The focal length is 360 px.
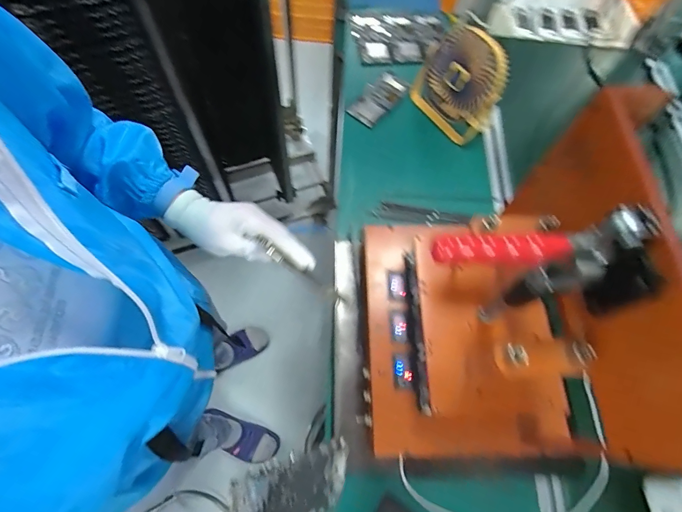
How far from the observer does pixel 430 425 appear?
450mm

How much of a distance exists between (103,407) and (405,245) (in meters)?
0.412

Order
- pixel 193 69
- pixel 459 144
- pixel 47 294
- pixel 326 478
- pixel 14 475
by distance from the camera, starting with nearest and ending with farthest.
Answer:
pixel 14 475 → pixel 47 294 → pixel 326 478 → pixel 459 144 → pixel 193 69

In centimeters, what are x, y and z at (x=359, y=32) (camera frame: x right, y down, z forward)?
(4.2, -51.0, 83.3)

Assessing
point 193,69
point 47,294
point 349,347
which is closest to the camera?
point 47,294

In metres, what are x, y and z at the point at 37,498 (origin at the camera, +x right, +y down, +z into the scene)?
(-0.176, 0.140, 0.211)

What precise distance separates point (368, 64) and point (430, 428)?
0.724 metres

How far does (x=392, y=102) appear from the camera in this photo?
746mm

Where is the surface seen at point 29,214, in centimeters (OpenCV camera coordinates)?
(-15.0, -2.0, 17.5)

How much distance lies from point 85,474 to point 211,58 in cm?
91.7

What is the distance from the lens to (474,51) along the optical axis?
2.057 ft

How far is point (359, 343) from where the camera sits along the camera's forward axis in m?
0.552

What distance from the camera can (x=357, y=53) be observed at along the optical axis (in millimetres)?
819

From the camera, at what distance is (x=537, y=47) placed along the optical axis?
2.678 feet

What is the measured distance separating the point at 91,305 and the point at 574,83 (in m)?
1.043

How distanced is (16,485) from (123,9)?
668mm

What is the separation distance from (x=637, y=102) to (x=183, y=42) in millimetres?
959

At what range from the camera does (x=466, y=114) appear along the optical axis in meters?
0.723

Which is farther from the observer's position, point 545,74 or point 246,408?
point 246,408

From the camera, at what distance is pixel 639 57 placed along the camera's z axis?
2.687 feet

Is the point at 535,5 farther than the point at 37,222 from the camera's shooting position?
Yes

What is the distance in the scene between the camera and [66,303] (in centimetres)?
24.5

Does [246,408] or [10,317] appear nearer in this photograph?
[10,317]
